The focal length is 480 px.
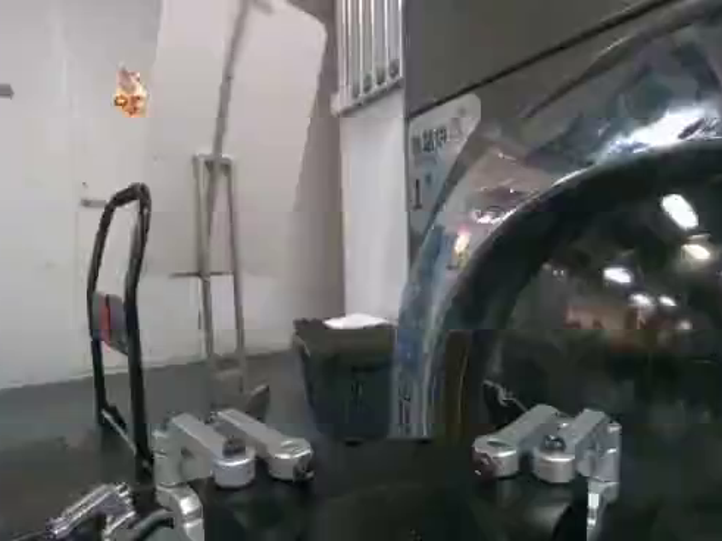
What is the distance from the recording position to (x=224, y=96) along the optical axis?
56.82 inches

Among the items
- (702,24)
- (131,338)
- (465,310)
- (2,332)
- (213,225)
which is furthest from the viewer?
(2,332)

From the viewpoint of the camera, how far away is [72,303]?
2.565m

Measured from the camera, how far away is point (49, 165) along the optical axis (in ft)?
8.273

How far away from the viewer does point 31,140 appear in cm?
248.1

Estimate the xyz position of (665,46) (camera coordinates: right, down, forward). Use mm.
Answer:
(205, -151, 324)

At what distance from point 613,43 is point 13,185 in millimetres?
2897

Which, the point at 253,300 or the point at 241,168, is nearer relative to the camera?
the point at 241,168

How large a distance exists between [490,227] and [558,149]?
0.084m

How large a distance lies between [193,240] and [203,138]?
0.303 meters

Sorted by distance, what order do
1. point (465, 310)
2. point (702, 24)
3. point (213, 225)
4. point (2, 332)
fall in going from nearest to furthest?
point (702, 24), point (465, 310), point (213, 225), point (2, 332)

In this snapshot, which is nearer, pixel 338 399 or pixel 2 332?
pixel 338 399

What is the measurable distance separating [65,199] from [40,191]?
0.392ft

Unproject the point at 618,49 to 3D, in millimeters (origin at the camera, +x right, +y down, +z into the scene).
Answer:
(187, -161, 349)

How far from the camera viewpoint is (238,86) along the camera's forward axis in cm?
147.1

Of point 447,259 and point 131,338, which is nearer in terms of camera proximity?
point 447,259

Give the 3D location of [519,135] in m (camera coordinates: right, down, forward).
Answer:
(0.137, -0.116, 0.415)

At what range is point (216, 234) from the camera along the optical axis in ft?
4.909

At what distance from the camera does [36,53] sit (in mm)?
2487

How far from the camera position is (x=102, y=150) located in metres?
2.642

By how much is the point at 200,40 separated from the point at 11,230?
70.40 inches

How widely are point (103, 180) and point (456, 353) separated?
2.724 m

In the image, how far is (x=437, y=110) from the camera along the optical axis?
50.7 cm
